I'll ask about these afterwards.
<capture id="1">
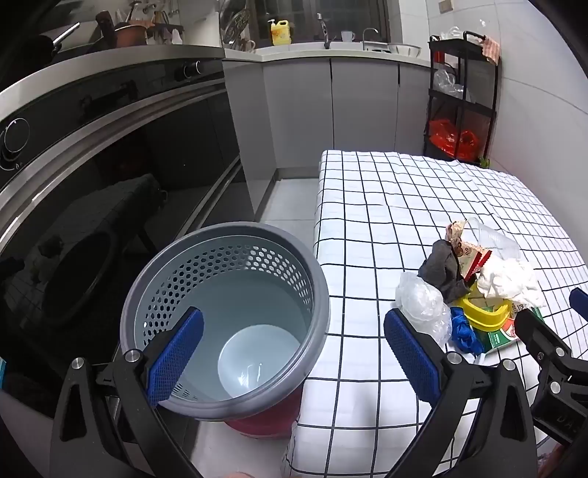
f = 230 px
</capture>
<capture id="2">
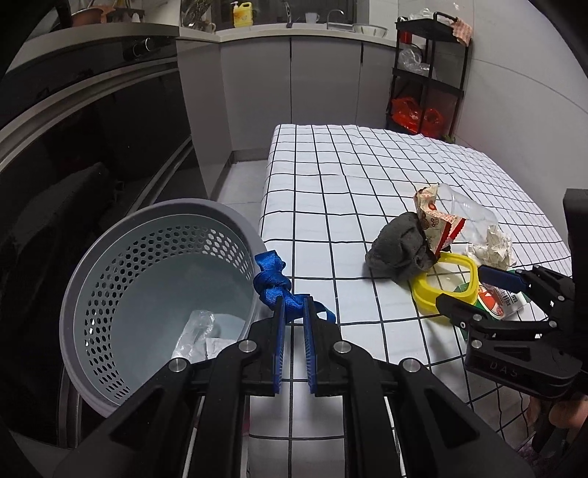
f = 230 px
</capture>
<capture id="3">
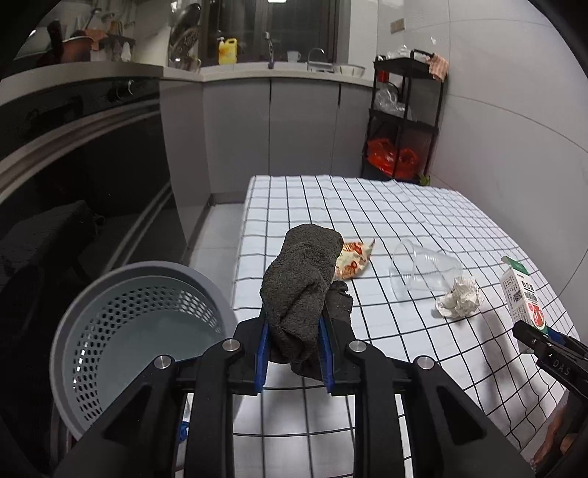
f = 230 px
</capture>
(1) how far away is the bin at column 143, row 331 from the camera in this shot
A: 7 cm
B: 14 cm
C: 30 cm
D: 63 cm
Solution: C
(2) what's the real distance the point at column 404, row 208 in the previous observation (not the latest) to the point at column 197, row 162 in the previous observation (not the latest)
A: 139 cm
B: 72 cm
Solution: B
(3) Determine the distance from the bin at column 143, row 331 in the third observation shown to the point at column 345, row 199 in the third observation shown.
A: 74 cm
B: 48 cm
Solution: B
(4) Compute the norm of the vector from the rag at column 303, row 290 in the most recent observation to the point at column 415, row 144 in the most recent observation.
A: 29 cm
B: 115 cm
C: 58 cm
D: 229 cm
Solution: B
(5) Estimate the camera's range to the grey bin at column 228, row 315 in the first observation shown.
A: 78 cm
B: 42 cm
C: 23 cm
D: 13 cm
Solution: B
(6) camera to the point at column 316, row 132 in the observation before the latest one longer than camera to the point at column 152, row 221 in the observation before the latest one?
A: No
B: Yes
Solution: B
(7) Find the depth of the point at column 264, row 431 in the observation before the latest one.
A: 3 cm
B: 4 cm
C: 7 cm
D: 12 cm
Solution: D
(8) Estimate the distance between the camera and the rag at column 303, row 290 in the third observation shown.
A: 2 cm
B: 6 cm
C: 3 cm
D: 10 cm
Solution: D
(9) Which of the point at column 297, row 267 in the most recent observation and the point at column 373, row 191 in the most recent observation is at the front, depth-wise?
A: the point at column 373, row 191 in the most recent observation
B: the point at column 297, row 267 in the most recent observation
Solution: B
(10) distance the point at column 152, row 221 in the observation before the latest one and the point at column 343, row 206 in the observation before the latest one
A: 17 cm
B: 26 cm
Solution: B
